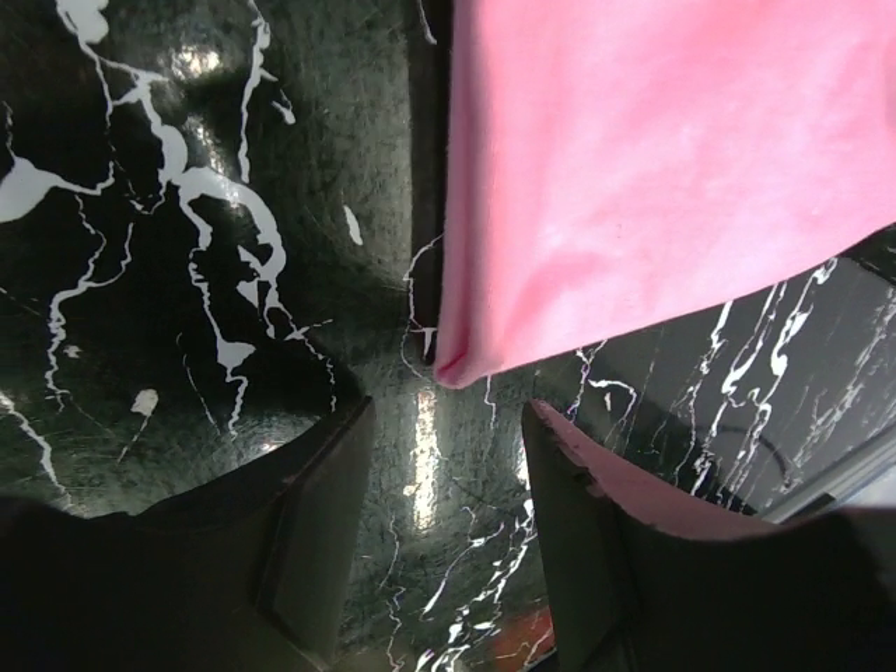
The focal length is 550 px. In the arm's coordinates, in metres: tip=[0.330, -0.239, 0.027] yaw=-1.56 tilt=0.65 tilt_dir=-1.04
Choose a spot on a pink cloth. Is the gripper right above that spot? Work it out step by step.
Pink cloth: at (658, 160)
Going straight down, the gripper lands at: (417, 385)
Gap right in the image ≈ 0.065 m
Gap up in the image ≈ 0.060 m
Image right, in the arm's axes = (cos(yaw), sin(yaw)) = (cos(-1.56), sin(-1.56)) = (0.011, -1.000)
Image up, in the arm's axes = (-sin(yaw), cos(yaw)) = (1.000, 0.011)
Move = gap right × image right + gap up × image up = 0.065 × (0.011, -1.000) + 0.060 × (1.000, 0.011) = (0.061, -0.064) m
New position = tip + move = (0.330, -0.239) + (0.061, -0.064) = (0.391, -0.303) m
Length of the move = √(0.061² + (-0.064)²) = 0.088 m
Lined up (within 0.02 m)? 0.088 ≥ 0.02, so no
